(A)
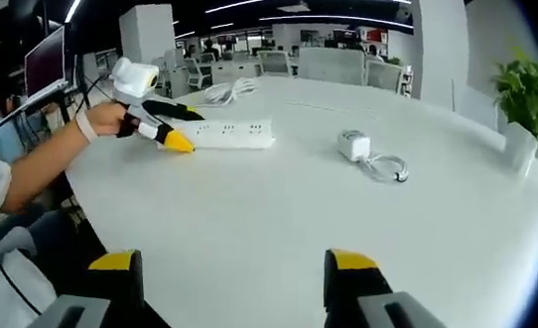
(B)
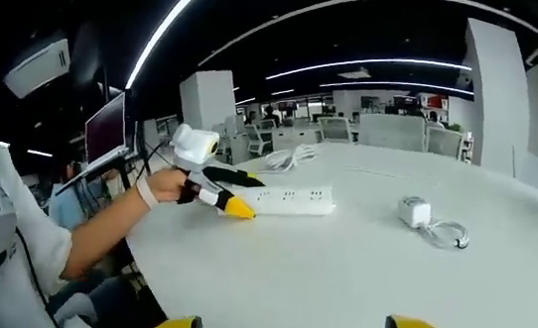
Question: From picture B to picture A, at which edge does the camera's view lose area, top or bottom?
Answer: top

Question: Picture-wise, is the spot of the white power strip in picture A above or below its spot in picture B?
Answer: above

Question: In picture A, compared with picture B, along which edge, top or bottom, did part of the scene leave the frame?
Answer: top

